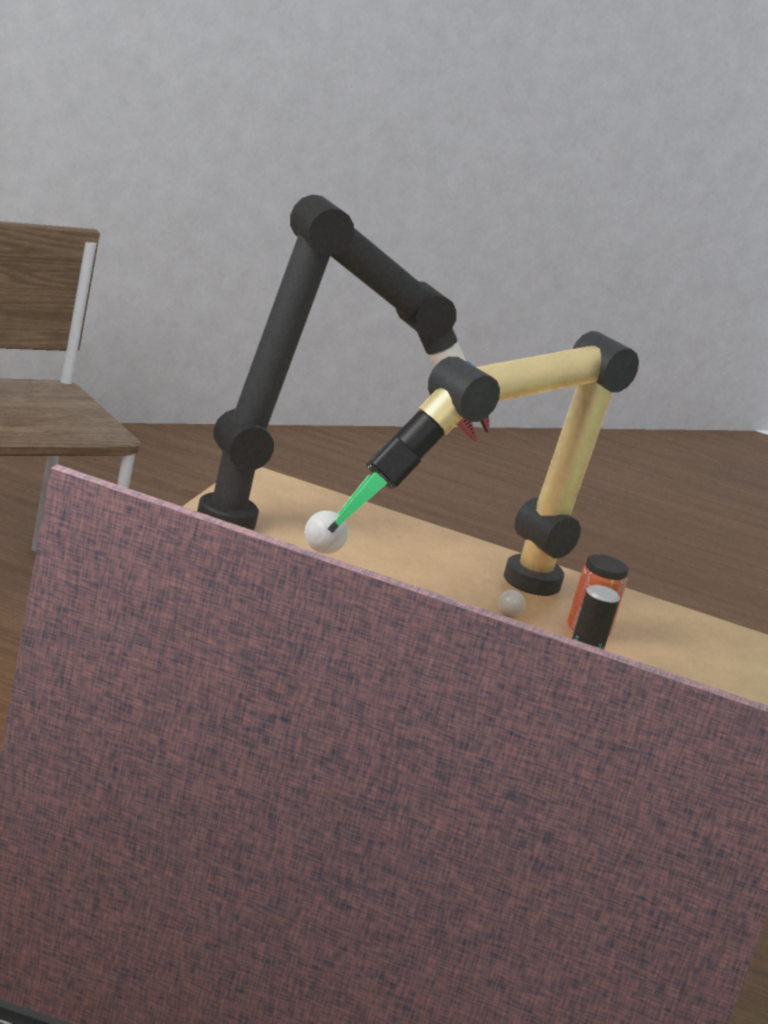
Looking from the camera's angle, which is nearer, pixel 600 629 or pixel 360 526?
pixel 600 629

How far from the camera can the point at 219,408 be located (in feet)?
18.70

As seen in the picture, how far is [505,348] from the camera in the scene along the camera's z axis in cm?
626.2

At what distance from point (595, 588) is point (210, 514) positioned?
657 millimetres

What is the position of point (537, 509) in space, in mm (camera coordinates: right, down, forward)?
(259, -4, 2956)

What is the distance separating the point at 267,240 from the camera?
18.135 ft

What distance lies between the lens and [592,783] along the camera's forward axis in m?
2.30

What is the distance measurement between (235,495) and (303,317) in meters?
0.32

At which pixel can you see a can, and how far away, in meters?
(596,616), 2.674 meters

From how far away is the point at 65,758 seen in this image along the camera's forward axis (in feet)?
8.31

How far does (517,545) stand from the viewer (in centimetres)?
532.9

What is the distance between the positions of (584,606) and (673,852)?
497mm

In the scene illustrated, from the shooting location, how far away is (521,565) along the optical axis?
2.98 meters

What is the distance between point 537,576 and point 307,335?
2939mm

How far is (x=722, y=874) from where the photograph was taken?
7.502ft

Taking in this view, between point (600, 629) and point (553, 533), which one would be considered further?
point (553, 533)

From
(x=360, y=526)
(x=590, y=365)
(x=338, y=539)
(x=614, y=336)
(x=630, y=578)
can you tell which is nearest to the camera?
(x=338, y=539)

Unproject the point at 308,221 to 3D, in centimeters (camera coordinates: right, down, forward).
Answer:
(-11.9, -45.6, 274.9)
